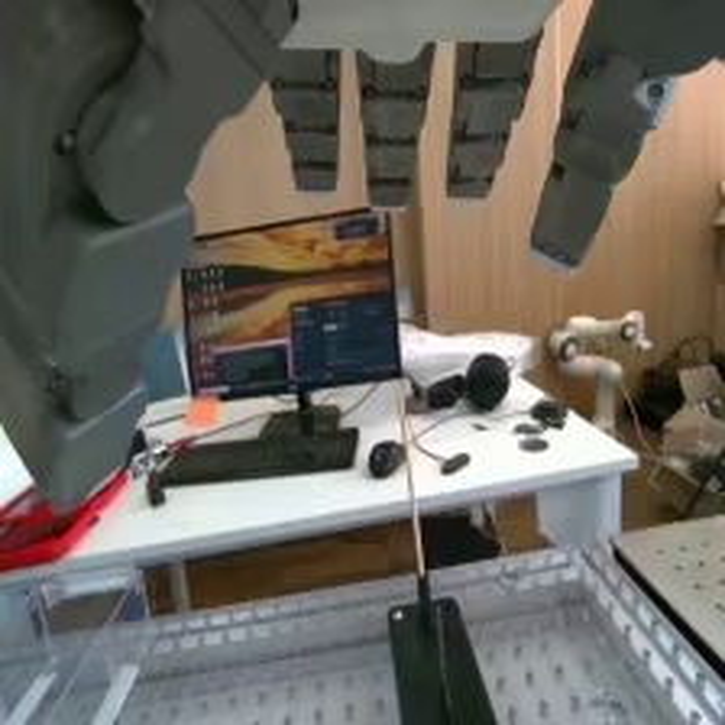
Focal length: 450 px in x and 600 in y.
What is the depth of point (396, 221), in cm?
284.9
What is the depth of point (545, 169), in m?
2.664
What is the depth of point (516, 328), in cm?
275.7
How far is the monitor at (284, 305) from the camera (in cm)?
115.2
